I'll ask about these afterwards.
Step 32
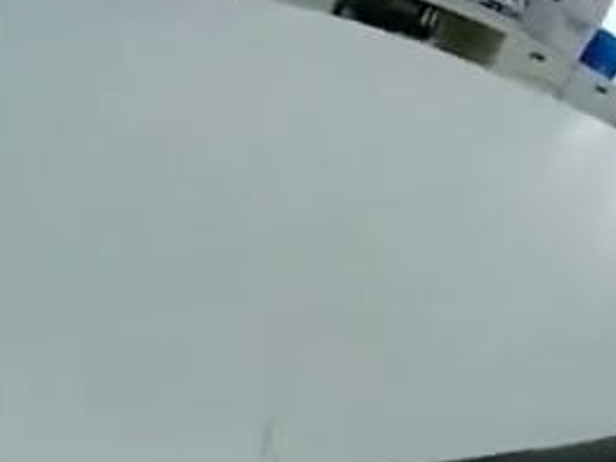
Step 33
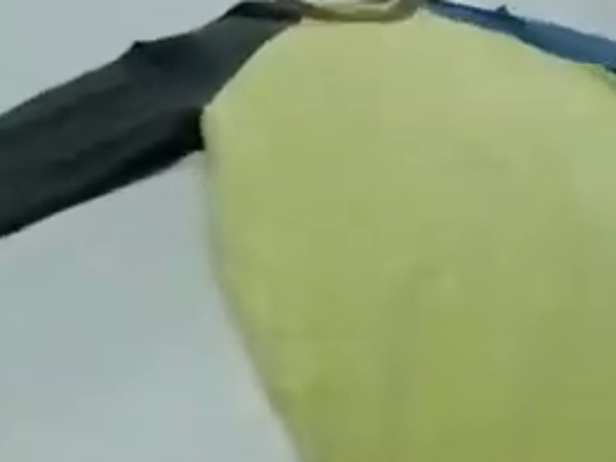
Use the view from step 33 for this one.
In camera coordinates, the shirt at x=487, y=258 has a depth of 0.21 m.
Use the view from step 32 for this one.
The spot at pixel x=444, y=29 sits 2.81 m from the camera.
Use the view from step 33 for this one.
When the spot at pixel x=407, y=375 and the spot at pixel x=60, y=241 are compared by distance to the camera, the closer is the spot at pixel x=407, y=375.
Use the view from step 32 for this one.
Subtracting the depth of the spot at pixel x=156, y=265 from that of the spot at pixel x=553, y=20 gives 1.91 m.
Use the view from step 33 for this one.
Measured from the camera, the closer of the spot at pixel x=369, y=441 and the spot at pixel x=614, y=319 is the spot at pixel x=369, y=441.
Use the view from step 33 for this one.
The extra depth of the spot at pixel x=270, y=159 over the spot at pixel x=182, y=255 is 0.04 m.
